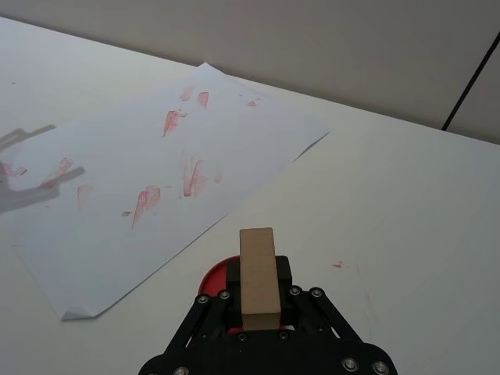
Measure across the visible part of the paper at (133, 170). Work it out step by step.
True size ≈ 29.6 cm
Opposite edges: (23, 258), (243, 85)
Apparent size = √((243 − 23)² + (258 − 85)²) = 280 px
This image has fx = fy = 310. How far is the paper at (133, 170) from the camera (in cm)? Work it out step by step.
Depth = focal length × true size / apparent size = 310 × 29.6 / 280 = 32.8 cm
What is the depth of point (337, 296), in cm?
21.7
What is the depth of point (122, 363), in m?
0.185
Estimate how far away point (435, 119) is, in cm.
36.9
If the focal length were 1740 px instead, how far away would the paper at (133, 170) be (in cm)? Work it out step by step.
Depth = focal length × true size / apparent size = 1740 × 29.6 / 280 = 183.9 cm
